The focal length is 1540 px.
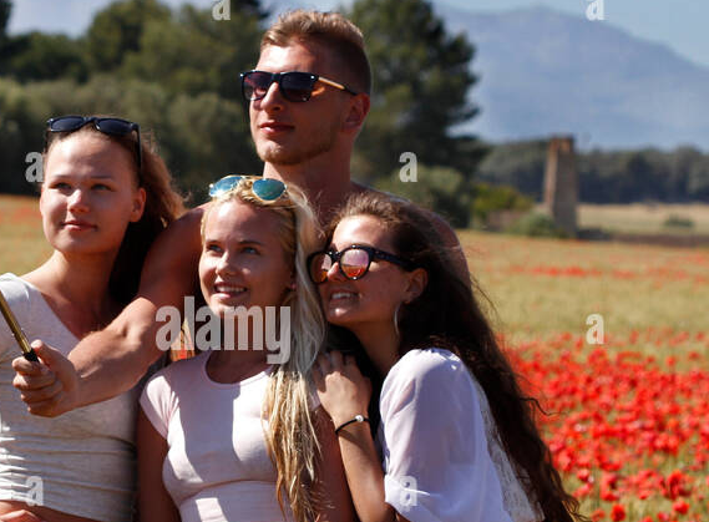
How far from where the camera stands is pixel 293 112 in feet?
15.4

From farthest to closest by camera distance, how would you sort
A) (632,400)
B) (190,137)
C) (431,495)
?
(190,137) → (632,400) → (431,495)

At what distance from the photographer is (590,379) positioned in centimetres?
1171

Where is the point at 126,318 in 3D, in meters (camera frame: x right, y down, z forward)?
(-0.63, 0.16, 4.20)

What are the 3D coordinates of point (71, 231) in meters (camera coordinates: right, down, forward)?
(-0.79, -0.09, 4.28)

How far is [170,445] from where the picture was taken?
13.8ft

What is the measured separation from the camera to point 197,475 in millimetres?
4094

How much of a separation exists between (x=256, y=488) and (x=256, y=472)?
0.04 metres

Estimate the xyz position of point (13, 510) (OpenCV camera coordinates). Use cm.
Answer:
(-96, 70, 426)

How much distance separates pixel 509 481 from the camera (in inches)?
173

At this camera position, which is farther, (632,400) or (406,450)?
(632,400)

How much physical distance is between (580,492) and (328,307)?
368 centimetres

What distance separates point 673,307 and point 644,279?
10.3m

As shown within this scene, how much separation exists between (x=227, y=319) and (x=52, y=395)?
578 mm

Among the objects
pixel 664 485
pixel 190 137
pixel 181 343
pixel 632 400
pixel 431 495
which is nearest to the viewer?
pixel 431 495

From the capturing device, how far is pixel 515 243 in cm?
5901

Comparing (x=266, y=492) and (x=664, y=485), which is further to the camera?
(x=664, y=485)

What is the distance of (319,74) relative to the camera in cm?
475

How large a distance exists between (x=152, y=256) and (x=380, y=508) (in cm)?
102

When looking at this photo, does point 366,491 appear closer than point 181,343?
Yes

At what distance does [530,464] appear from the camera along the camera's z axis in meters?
4.46

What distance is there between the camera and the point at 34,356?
3704mm

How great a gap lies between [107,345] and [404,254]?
2.85 ft
